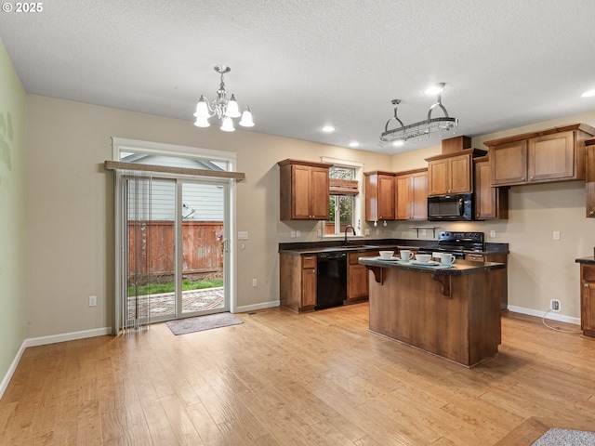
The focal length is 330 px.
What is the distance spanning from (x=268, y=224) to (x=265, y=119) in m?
1.65

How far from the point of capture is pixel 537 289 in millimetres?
4785

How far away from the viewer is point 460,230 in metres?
5.77

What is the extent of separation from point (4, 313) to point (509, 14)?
4.53 metres

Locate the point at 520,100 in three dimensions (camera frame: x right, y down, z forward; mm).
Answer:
(2637, -1448, 3961)

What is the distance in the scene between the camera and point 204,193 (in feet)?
16.2

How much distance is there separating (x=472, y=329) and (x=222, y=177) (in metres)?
3.64

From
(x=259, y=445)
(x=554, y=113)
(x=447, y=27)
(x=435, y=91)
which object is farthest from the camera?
(x=554, y=113)

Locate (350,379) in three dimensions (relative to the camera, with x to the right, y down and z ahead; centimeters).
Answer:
(44, 133, 283)

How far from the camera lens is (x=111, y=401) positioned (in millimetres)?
2504

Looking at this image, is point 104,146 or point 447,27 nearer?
point 447,27

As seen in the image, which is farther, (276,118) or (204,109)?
(276,118)

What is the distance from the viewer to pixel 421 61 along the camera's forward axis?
3006 millimetres

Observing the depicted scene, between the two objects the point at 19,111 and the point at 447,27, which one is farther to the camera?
the point at 19,111

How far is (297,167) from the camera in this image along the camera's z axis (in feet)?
17.4

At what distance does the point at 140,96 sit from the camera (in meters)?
3.81

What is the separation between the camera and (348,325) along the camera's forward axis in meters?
4.37

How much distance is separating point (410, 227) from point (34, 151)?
6.03 metres

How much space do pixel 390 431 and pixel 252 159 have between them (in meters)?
4.12

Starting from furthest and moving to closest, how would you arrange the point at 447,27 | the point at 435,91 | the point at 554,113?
1. the point at 554,113
2. the point at 435,91
3. the point at 447,27

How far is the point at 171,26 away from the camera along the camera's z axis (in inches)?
97.6

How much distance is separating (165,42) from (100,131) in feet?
6.52

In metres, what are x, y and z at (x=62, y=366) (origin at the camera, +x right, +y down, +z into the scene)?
(-2.20, 1.35, 3.13)
